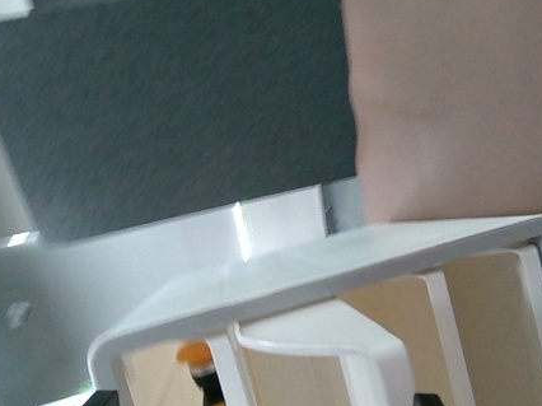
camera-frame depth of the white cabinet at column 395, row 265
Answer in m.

It's 0.280 m away.

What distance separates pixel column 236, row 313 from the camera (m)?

The depth is 0.274 m.

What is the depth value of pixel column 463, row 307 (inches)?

Estimated at 12.4 in.

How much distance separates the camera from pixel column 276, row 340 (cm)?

About 22.8 cm from the camera.

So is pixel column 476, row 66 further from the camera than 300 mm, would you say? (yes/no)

yes

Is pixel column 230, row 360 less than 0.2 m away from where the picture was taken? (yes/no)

no

